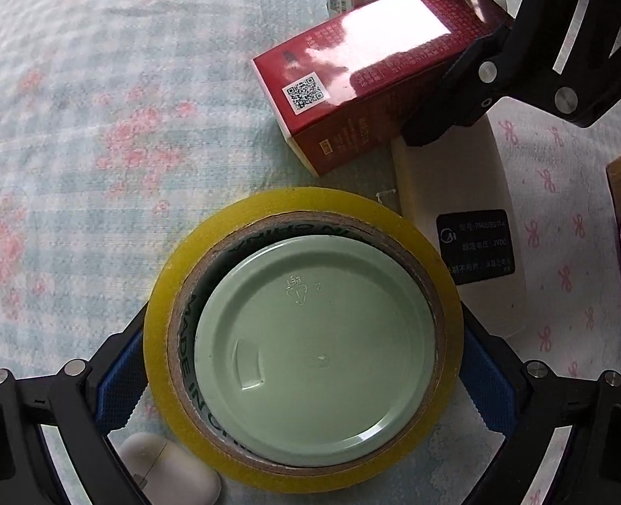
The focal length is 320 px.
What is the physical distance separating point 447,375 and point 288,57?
119mm

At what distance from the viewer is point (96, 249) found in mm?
108

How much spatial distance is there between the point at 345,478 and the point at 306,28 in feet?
0.644

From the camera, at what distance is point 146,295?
0.110m

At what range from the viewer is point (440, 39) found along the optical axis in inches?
3.35

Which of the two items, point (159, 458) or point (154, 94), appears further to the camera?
point (154, 94)

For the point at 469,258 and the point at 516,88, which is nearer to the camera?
the point at 516,88

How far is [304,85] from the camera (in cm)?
9.5

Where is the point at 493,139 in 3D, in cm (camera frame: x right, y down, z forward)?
(9.0, -5.3, 13.0)

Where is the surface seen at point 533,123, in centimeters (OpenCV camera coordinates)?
(14.2, -7.5, 15.1)

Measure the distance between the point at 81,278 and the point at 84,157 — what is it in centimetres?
5.4

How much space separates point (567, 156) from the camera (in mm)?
153

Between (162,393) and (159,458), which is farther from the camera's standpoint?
(159,458)

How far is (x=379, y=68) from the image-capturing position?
0.294 feet

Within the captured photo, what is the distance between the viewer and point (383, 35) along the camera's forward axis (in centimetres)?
9.0

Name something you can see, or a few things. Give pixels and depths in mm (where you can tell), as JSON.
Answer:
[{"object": "white earbud case", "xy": [173, 478]}, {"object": "white remote", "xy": [462, 216], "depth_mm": 120}, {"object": "yellow tape roll", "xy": [302, 339], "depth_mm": 82}]

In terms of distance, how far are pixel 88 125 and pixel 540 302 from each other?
0.804 feet

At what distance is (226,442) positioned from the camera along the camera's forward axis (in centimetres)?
7.6
